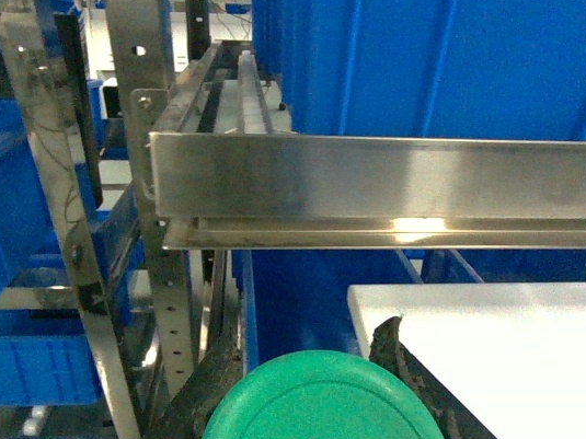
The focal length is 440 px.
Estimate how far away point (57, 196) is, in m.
0.464
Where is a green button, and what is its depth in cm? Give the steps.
Location: (325, 430)
Endpoints: (208, 422), (435, 422)
Size in pixels = 435 - 208 = 227 px
True size ~ 3.5 cm
Depth = focal length * true size / size in pixels = 440 * 3.5 / 227 = 6.8 cm
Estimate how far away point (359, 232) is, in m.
0.389
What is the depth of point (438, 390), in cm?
7.3
